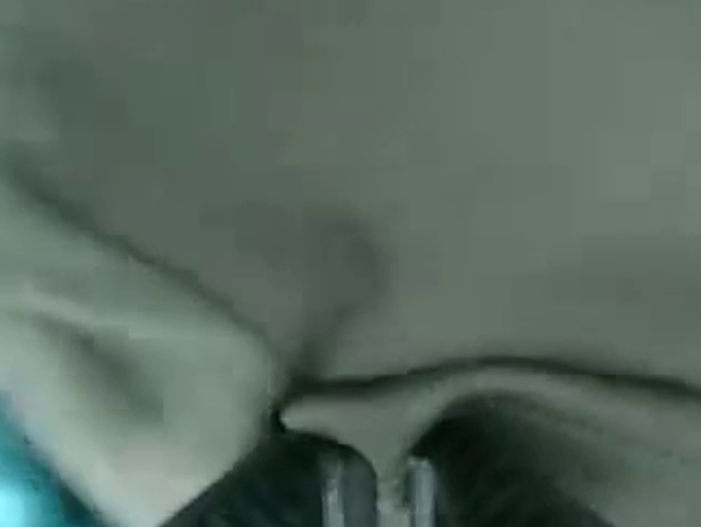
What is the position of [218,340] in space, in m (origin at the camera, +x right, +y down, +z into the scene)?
(-0.017, 0.010, 0.127)

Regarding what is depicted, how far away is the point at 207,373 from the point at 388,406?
24mm

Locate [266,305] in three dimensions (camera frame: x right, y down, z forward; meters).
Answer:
(-0.011, 0.005, 0.126)

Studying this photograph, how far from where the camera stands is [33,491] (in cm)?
12.8

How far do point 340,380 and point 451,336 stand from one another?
17mm

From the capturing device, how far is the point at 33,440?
132mm

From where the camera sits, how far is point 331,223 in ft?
0.396

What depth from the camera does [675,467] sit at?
133mm

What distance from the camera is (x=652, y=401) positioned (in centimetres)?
12.9

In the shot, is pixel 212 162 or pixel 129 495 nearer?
pixel 212 162

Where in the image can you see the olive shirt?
[615,75]

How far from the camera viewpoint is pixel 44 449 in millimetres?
133

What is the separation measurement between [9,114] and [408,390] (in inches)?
2.30

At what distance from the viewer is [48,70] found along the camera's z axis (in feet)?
0.358

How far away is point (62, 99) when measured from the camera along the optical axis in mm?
111
